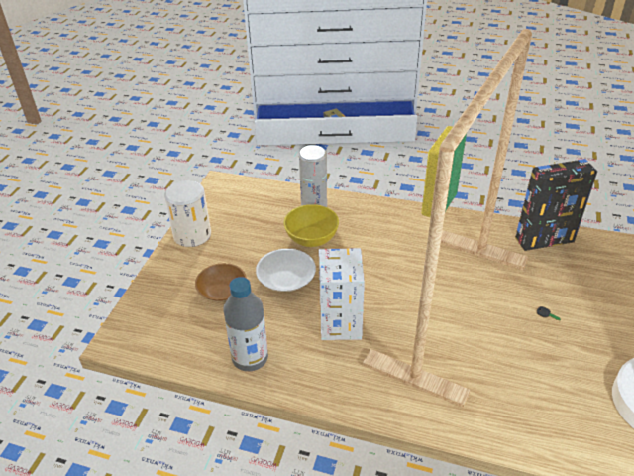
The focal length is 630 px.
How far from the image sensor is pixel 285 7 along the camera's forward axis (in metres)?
2.514

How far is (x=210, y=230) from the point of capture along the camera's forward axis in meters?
1.222

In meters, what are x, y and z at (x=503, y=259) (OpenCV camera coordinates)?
(0.333, 0.038, 1.150)

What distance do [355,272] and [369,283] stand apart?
0.176m

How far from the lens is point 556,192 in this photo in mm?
1102

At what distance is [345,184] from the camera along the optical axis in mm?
2574

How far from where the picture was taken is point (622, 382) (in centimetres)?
92.2

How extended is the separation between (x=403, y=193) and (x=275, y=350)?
1601mm

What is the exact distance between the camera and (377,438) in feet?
2.985

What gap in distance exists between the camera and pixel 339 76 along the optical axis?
2716 millimetres

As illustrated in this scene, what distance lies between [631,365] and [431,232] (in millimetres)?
410

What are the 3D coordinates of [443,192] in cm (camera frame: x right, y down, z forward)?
(14.3, -5.1, 72.7)

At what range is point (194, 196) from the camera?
3.756ft

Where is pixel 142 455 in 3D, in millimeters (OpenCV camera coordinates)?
(-471, 586, 1677)

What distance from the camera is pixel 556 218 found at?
114.4cm

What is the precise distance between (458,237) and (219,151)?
1.775 m
